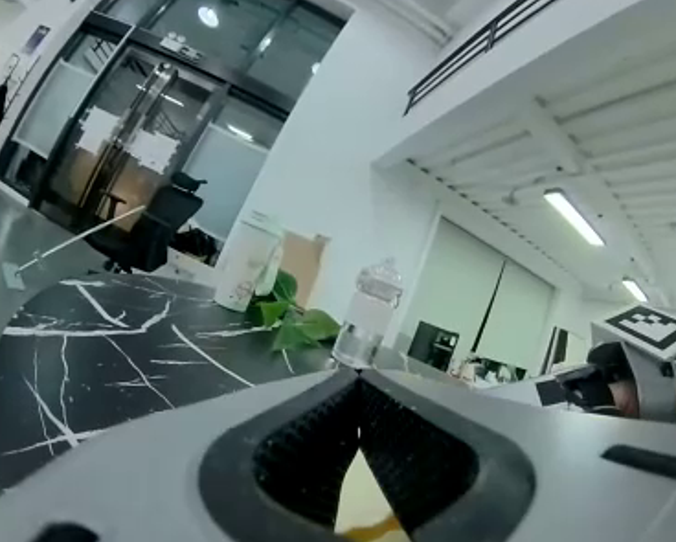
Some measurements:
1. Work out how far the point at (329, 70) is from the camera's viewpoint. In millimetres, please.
Looks like 3055 millimetres.
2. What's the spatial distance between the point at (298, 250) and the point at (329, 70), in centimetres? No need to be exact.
About 238 centimetres apart.
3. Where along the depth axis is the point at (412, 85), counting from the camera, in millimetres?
Looks like 3348 millimetres.
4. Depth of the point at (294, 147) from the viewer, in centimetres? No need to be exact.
The camera is 306 centimetres from the point at (294, 147).
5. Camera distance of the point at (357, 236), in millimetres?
Roughly 3376 millimetres from the viewpoint.
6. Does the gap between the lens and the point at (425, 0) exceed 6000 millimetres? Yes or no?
no
